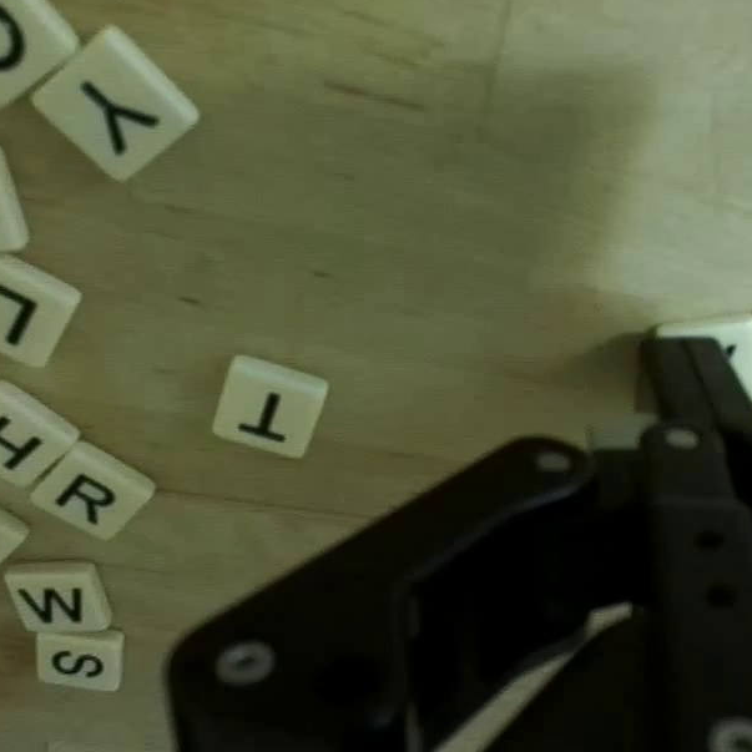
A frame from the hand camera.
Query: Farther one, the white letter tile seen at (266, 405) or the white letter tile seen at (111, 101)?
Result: The white letter tile seen at (266, 405), by depth.
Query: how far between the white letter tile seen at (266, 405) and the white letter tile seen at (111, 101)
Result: That's roughly 6.3 centimetres.
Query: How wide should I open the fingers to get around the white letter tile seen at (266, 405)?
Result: I'd put it at 1.8 centimetres.
